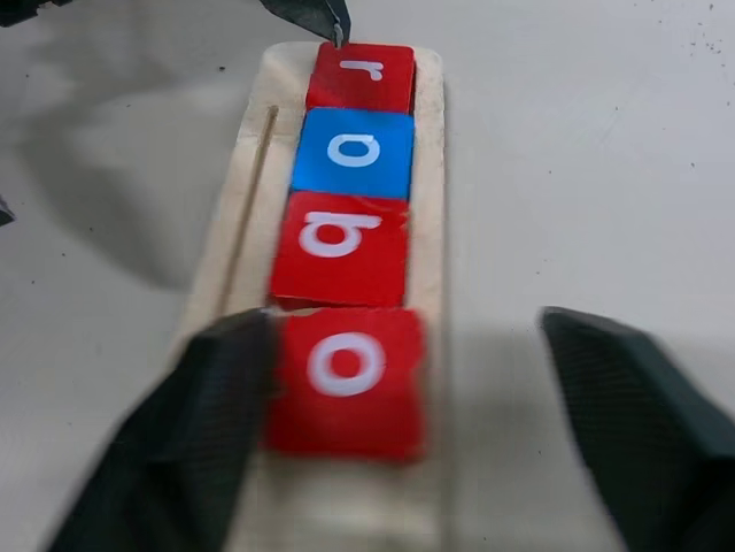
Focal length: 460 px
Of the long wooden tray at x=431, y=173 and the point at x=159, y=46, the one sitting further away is the point at x=159, y=46.
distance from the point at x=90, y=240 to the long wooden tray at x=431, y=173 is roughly ninety-six millimetres
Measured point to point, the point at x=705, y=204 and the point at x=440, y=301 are eighty-six millimetres apart.
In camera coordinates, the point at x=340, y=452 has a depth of eighty-four millimetres.
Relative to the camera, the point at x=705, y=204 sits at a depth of one hundred twenty-nine millimetres.
